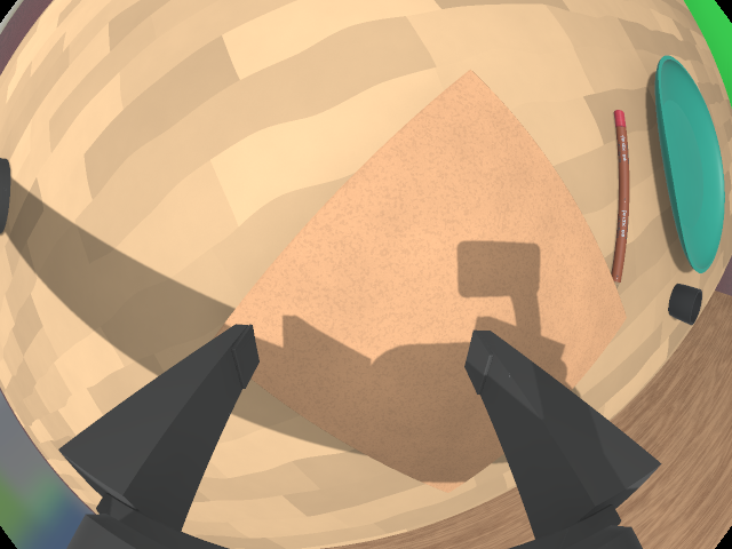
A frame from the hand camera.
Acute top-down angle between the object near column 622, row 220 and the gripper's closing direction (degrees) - 88°
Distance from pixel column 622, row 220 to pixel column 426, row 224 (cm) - 17 cm
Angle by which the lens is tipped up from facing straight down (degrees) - 12°
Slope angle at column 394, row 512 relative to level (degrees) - 0°
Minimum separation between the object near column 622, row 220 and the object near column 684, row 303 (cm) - 14 cm
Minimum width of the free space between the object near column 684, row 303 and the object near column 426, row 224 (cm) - 14 cm
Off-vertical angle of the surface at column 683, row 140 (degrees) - 90°
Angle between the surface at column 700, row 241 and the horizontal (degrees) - 25°
